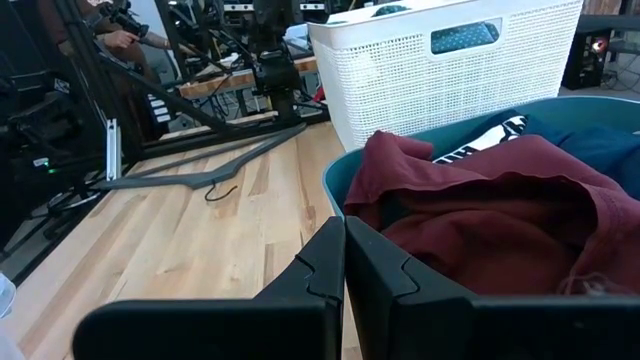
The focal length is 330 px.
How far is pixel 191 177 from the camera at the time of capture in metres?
0.600

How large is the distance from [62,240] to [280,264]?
376mm

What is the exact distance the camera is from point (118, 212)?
54.5 cm

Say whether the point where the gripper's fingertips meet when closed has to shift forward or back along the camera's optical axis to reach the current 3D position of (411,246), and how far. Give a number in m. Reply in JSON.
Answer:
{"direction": "forward", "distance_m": 0.077}

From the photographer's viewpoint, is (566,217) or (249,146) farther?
(249,146)

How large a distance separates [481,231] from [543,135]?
151 millimetres

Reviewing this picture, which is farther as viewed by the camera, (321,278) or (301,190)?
(301,190)

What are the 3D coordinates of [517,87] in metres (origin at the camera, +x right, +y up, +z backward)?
(0.243, 0.114, -0.393)

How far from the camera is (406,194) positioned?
0.203 metres

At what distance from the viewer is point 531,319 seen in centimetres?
3.5

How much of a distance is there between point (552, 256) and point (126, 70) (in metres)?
0.766

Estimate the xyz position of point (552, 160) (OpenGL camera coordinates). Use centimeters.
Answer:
(14.2, 1.2, -19.5)

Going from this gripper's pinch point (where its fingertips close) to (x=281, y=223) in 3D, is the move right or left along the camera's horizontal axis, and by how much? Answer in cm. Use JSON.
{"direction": "left", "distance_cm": 5.9}

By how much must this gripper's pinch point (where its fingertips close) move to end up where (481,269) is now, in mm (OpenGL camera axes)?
(78, -30, -67)

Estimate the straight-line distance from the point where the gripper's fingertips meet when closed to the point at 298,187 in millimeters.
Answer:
402

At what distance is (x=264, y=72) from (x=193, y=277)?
461 millimetres

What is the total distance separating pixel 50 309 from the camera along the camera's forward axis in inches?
14.26

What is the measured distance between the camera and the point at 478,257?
0.588 feet

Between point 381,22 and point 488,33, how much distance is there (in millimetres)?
126

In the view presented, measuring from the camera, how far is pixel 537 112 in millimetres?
310

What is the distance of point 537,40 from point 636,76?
4045 mm

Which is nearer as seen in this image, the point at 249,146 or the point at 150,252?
the point at 150,252

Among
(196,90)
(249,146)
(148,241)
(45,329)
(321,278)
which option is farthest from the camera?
(196,90)

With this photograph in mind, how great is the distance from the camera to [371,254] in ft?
0.255

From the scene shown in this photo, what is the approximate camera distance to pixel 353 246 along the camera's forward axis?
89 millimetres

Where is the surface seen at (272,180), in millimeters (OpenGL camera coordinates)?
(-77, 1, -547)

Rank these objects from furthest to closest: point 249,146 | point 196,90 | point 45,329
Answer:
1. point 196,90
2. point 249,146
3. point 45,329
